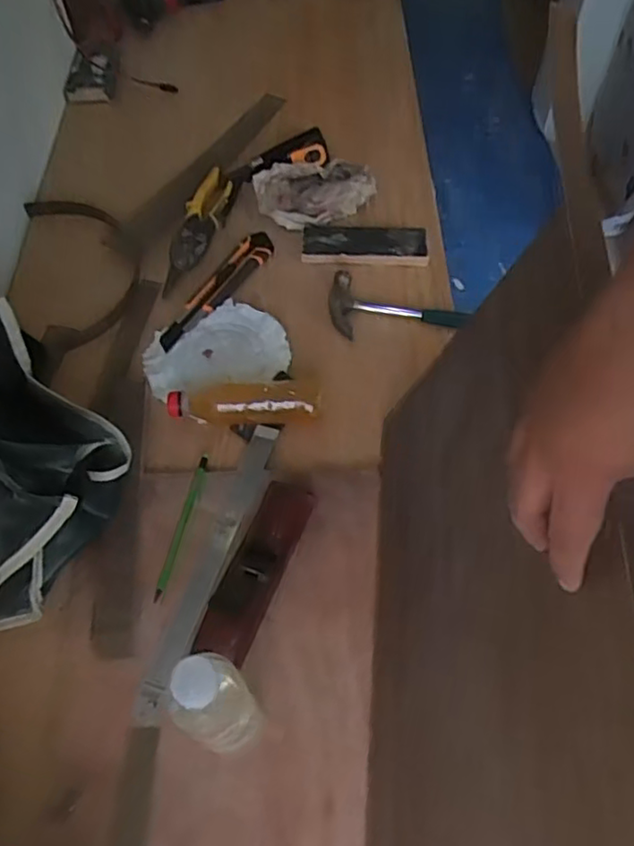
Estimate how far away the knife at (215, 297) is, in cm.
88.7
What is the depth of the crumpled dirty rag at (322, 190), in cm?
97.6
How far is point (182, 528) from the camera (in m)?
0.697
